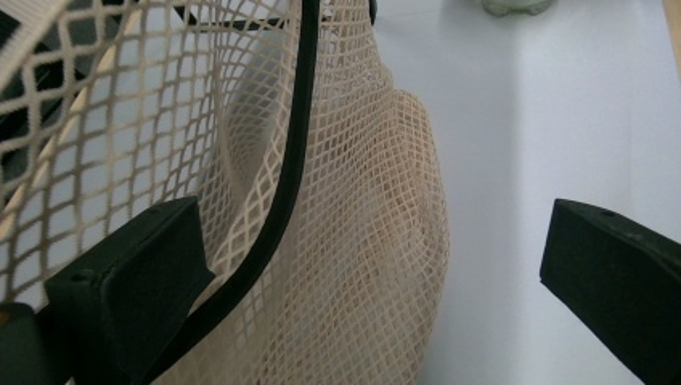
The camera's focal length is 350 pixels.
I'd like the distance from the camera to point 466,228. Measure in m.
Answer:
about 0.215 m
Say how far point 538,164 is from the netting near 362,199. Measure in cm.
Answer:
about 11.6 cm
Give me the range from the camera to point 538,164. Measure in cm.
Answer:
about 22.3 cm
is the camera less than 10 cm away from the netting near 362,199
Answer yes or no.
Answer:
no
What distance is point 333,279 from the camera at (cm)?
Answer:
about 21.2 cm
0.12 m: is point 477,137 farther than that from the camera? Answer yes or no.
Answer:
yes
